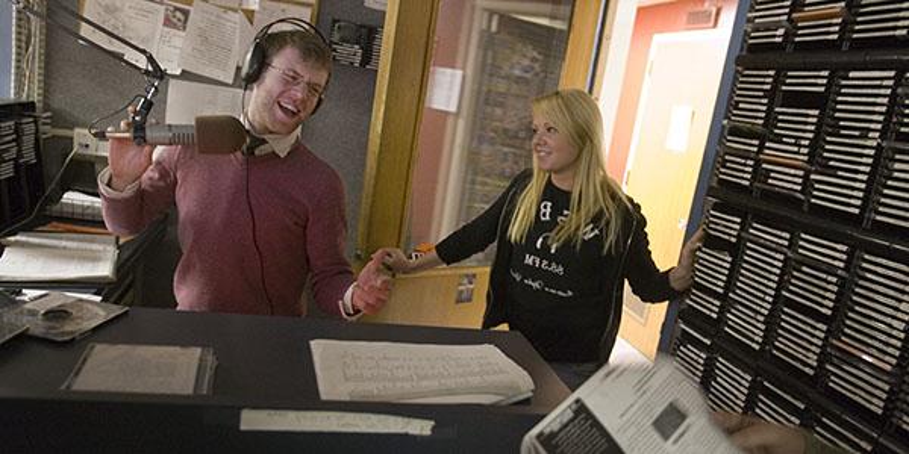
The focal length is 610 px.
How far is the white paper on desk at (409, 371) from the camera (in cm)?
65.1
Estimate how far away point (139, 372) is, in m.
0.561
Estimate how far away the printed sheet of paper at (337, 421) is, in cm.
52.9
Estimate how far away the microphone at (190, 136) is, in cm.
96.2
